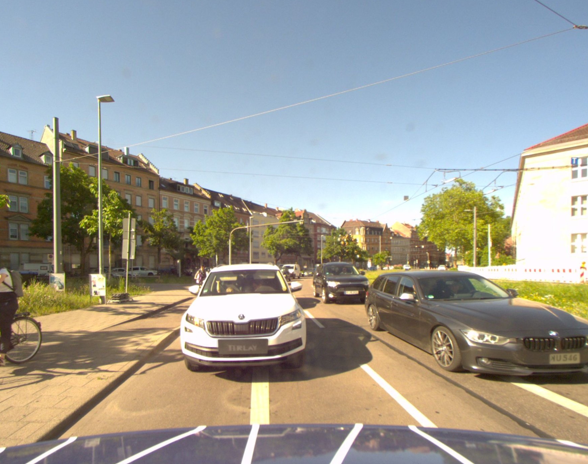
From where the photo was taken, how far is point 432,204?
63531 millimetres

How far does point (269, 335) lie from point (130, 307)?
33.9 feet

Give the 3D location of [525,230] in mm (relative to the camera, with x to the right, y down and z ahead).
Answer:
(25213, 258, 37665)

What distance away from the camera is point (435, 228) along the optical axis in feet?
191

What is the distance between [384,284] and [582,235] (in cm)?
3564

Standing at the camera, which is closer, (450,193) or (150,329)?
(150,329)

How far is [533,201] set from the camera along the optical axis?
34.3 metres

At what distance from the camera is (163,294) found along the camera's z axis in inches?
679

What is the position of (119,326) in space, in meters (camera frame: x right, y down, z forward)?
(-5.06, 2.72, 7.96)

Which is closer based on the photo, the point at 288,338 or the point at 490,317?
the point at 288,338

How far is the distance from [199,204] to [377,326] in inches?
2403

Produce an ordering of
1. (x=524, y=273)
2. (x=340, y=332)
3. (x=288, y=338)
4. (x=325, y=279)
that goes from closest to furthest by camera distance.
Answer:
(x=288, y=338) < (x=340, y=332) < (x=325, y=279) < (x=524, y=273)

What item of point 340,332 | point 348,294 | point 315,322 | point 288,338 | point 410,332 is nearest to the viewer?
point 288,338

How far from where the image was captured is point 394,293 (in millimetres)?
6501

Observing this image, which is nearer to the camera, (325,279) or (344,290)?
(344,290)

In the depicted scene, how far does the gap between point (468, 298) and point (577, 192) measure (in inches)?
1380

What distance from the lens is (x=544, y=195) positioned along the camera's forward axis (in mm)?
33937

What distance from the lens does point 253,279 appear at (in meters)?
5.50

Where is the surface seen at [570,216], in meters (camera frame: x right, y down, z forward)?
(25.58, -1.06, 32.74)

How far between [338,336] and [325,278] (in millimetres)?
5660

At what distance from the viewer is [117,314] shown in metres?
9.76

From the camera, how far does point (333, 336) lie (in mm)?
7188

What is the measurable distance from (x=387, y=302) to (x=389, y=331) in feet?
2.17
